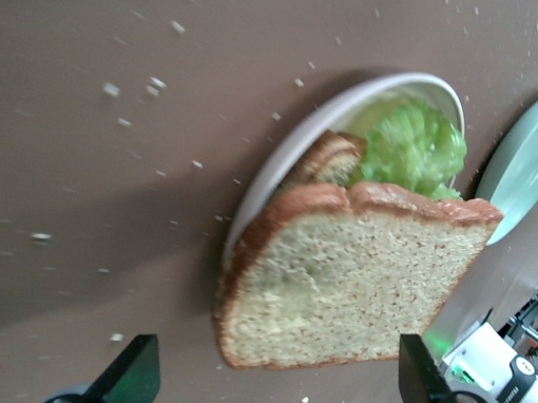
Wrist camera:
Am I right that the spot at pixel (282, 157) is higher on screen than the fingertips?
Yes.

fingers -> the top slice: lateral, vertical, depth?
Right 3.6 centimeters, up 0.8 centimeters and forward 4.8 centimeters.

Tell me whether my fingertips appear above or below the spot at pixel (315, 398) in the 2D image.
Above.

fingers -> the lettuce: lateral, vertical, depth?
Right 6.9 centimeters, up 8.0 centimeters and forward 6.7 centimeters.

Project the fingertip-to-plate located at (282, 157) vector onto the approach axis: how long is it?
3.5 centimeters.

